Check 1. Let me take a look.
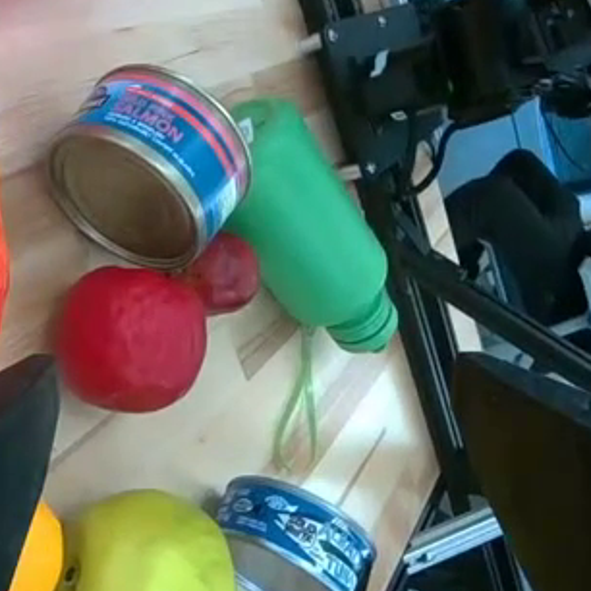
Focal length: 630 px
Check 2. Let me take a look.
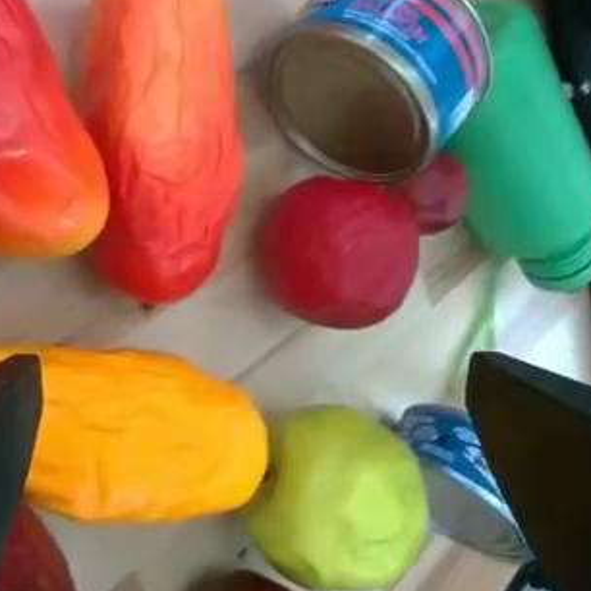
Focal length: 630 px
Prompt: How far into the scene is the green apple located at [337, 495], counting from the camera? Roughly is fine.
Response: That's 0.23 m.

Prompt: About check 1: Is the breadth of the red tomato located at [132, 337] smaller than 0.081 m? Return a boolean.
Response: true

